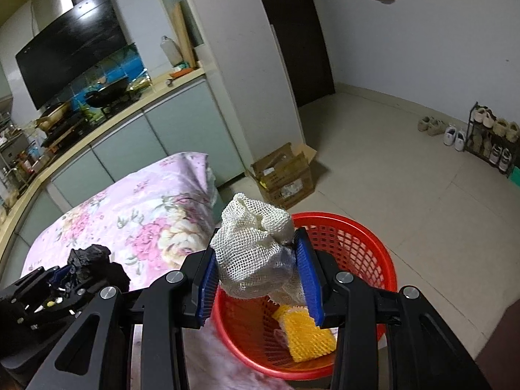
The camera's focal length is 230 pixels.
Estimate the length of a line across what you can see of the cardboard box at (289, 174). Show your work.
Real span ≈ 29.7 cm
Edges: (275, 150), (303, 198)
Span in the image = √((303 - 275)² + (198 - 150)²) = 56 px
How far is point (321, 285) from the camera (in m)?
0.073
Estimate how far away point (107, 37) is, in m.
1.032
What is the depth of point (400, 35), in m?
1.212
